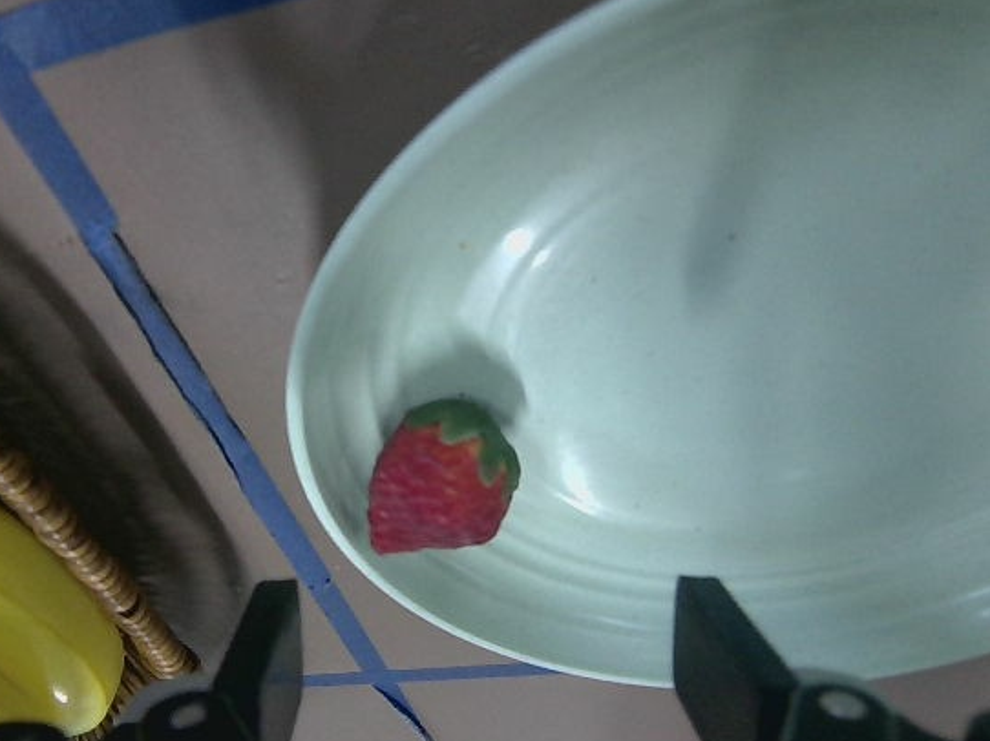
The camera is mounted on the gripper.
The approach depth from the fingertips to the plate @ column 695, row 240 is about 0.6cm.
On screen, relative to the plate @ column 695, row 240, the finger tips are lower.
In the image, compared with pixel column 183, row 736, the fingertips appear higher.
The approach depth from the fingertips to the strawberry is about 2.8cm.
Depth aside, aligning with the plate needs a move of 3.6cm to the right and 6.8cm up.
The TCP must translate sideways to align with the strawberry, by 0.9cm to the left.
